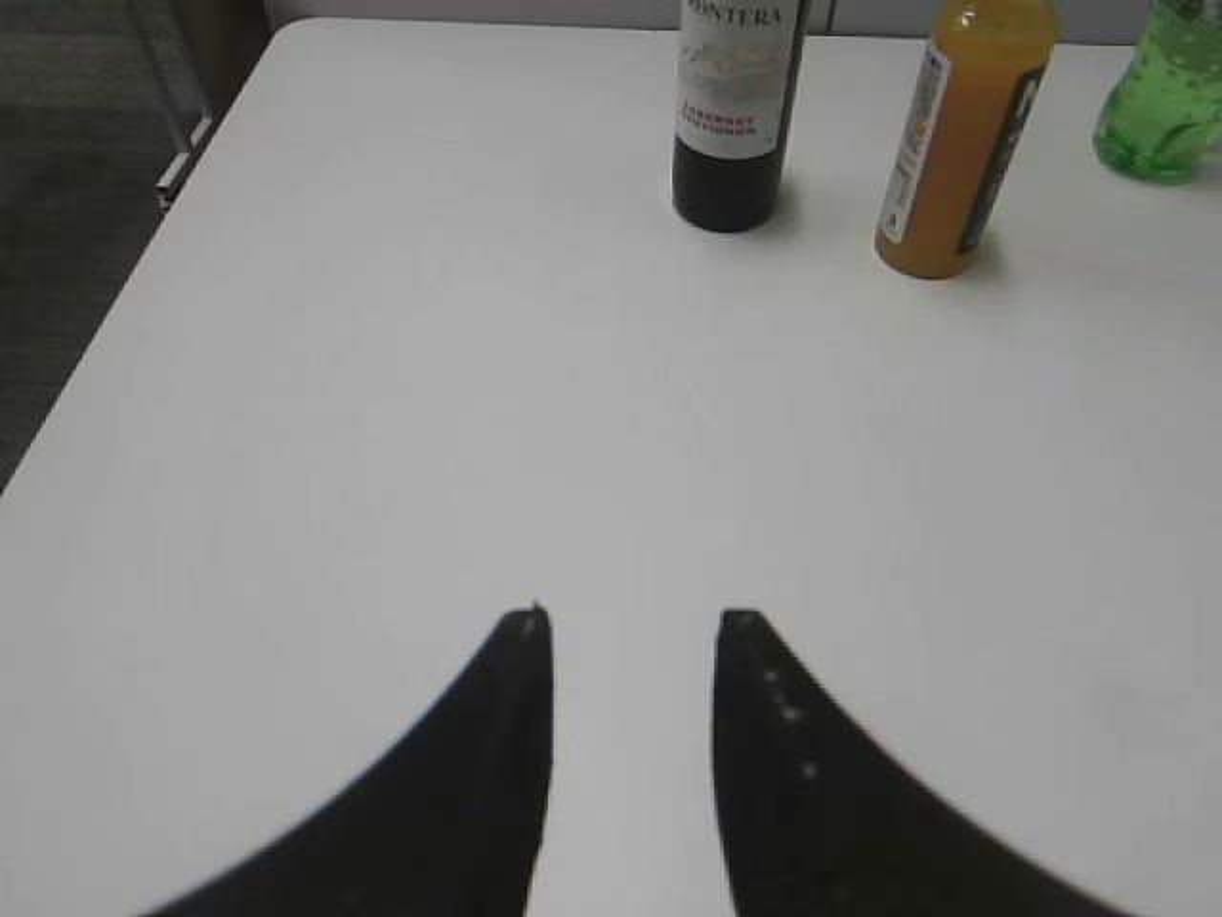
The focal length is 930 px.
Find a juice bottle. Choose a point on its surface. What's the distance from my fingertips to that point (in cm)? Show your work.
Where the fingertips would meet: at (633, 685), depth ≈ 12.0 cm
Juice bottle: at (990, 46), depth ≈ 38.2 cm
Forward = object depth − fingertip depth = 38.2 − 12.0 = 26.2 cm
Right of the fingertips ≈ 14.9 cm
Down from the fingertips ≈ -18.8 cm
Total distance = √(forward² + right² + down²) = √(26.2² + 14.9² + (-18.8)²) = 35.5 cm
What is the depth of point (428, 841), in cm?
7.0
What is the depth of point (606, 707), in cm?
33.2
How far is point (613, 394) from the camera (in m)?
0.428
